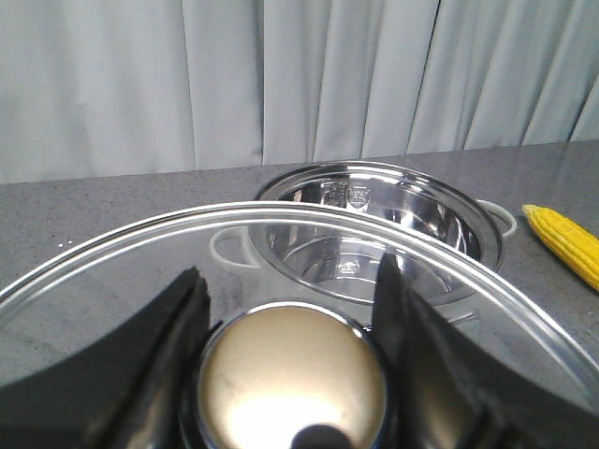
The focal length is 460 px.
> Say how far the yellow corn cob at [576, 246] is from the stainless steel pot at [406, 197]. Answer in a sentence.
The distance is about 9.7 in.
